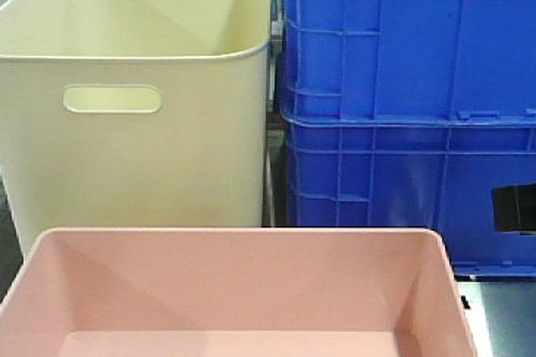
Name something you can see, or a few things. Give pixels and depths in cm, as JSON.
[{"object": "cream plastic basket", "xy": [115, 93], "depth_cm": 94.7}]
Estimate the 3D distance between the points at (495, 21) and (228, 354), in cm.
34.8
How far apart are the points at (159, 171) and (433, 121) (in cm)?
23.6
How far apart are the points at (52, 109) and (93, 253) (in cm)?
12.2
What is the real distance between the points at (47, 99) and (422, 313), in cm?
35.4
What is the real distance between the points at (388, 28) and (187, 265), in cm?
25.3
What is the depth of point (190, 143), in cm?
60.2
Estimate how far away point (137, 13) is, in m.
0.910
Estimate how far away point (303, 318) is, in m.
0.613
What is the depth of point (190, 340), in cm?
61.2
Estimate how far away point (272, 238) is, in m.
0.584
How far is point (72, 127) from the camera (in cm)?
59.2
